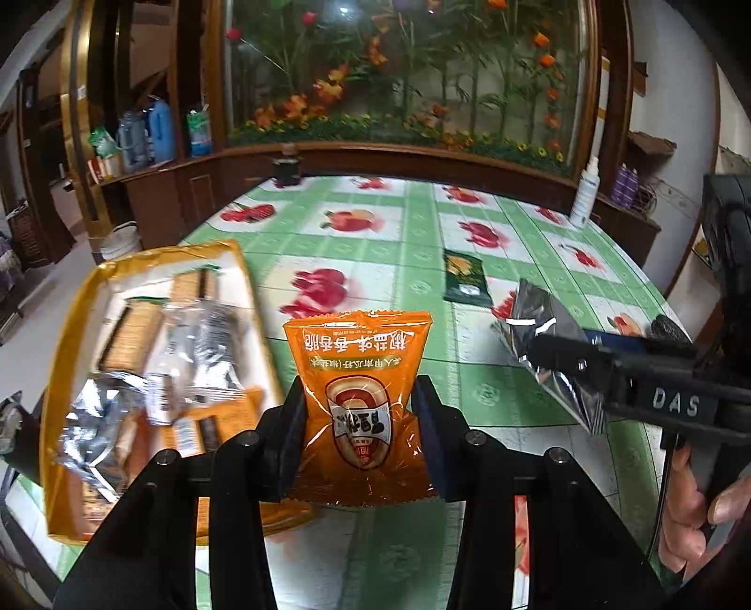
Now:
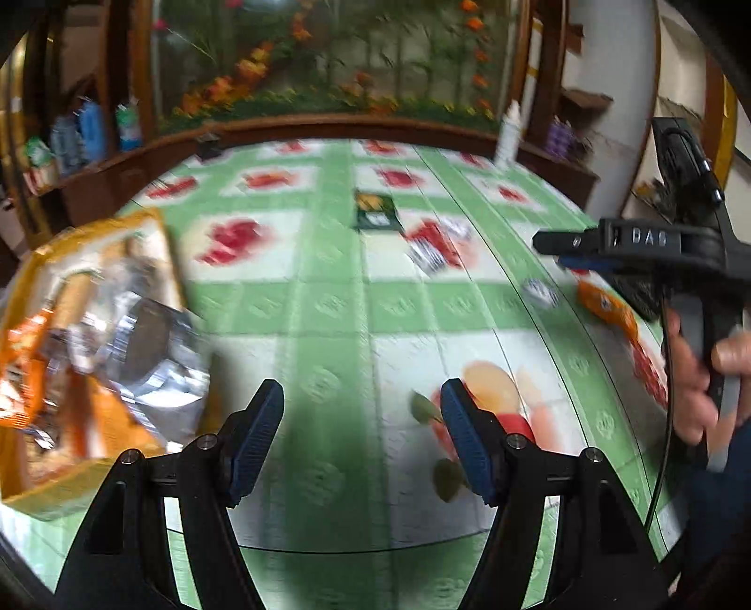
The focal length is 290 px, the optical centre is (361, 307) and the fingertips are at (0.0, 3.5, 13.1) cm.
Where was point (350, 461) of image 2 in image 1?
[426, 546]
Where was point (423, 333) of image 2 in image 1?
[507, 428]
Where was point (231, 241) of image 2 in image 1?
[318, 294]
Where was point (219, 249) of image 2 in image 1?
[306, 303]
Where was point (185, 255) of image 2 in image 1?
[268, 304]
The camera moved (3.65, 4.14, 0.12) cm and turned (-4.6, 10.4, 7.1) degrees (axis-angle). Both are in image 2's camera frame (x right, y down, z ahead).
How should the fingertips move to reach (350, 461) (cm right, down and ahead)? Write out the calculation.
Match in image 1: (426, 546)
Lens distortion: too large to triangulate
Depth by eye ≈ 13.4 cm
Right of the camera ≈ -0.5 cm
Down from the camera ≈ 7.9 cm
From the fingertips = (right, down, depth) − fingertips = (-0.5, 7.9, 13.4) − (0.0, 3.5, 13.1) = (-0.5, 4.4, 0.3) cm
Would closing now pinch that exact spot? no
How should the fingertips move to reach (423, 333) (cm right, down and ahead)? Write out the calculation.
Match in image 1: (507, 428)
Lens distortion: too large to triangulate
Depth by eye ≈ 20.0 cm
Right of the camera = (x − centre x) × depth / focal length = (423 − 361) × 20.0 / 290 = 4.3 cm
Down from the camera = (y − centre y) × depth / focal length = (333 − 307) × 20.0 / 290 = 1.8 cm
From the fingertips = (right, down, depth) − fingertips = (4.3, 1.8, 20.0) − (0.0, 3.5, 13.1) = (4.3, -1.7, 6.9) cm
Would closing now pinch that exact spot? no
